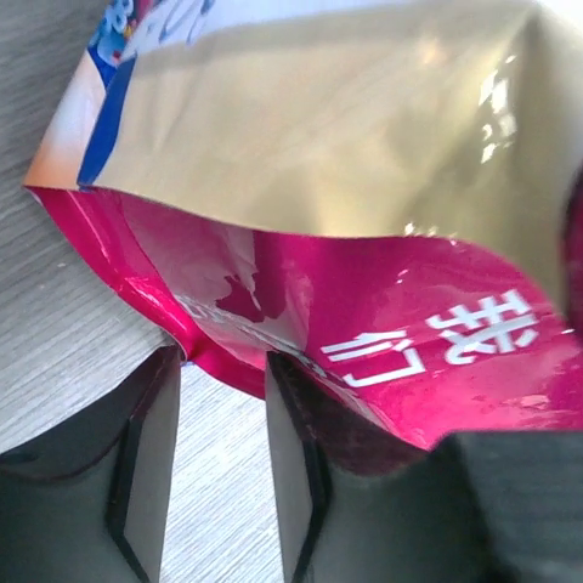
Q: Operator question: is the food bag at [386, 188] to the gripper's left in this view? Write 1 for yes and 0 for no.
A: 0
